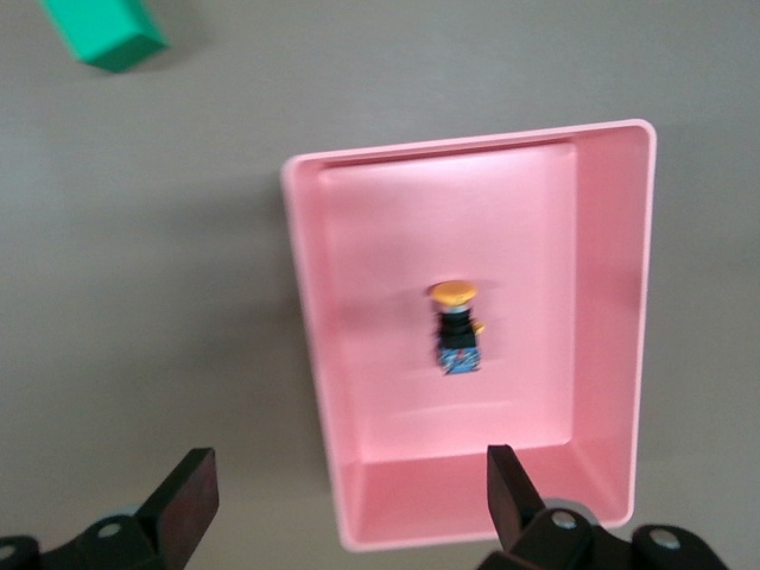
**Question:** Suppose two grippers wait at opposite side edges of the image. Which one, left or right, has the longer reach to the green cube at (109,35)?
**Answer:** Right

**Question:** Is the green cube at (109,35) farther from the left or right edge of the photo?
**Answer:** Right

